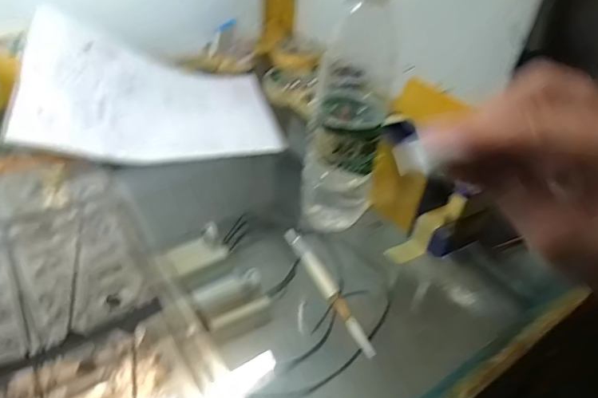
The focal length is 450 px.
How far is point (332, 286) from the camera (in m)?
0.376
